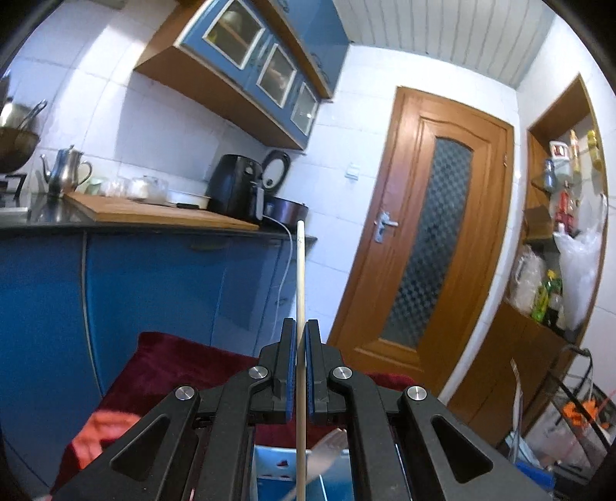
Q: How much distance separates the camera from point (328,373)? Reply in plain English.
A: The distance from the camera to point (328,373) is 3.2in.
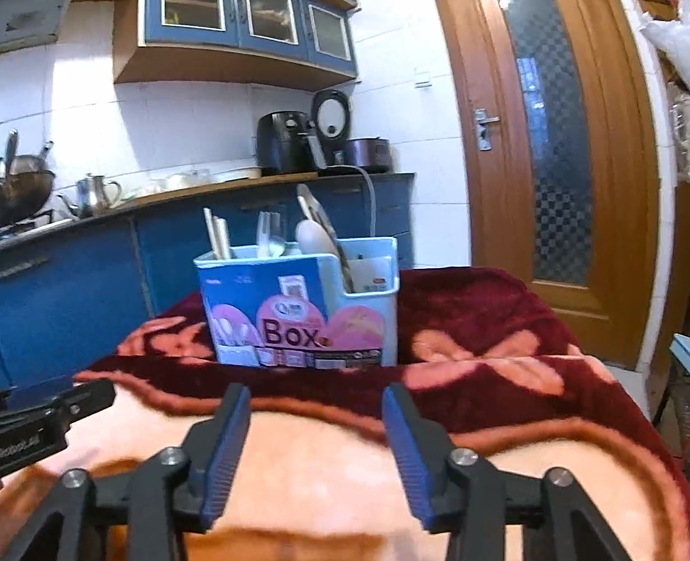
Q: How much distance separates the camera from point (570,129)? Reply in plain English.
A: The distance from the camera to point (570,129) is 41.4in.
